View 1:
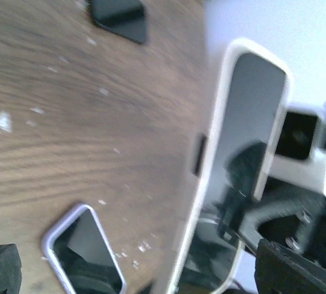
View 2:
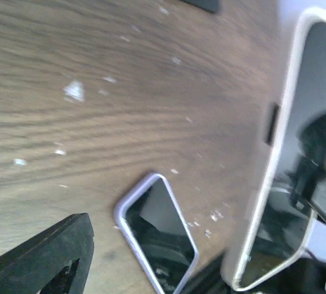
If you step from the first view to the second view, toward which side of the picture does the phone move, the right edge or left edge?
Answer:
right edge
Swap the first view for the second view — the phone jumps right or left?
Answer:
right
